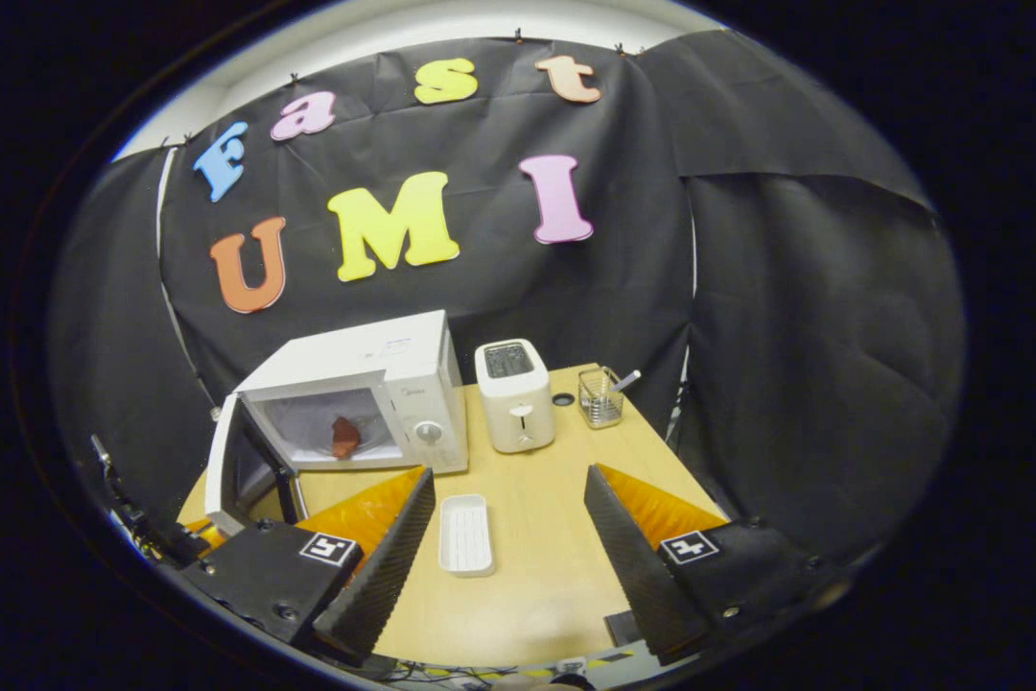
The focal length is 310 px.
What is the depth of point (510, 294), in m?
0.852
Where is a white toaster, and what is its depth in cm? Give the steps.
Location: (514, 380)
Opposite edges: (482, 402), (549, 388)
Apparent size = √((549 - 482)² + (402 - 388)²) = 68 px
Real size ≈ 11.5 cm
Distance from the camera = focal length · real size / apparent size = 310 · 11.5 / 68 = 52.4 cm
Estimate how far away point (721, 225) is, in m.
0.631
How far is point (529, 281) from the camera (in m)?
0.841
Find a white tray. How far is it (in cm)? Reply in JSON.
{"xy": [467, 559], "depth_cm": 33.0}
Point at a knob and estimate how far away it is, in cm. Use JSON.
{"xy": [429, 430], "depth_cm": 44.6}
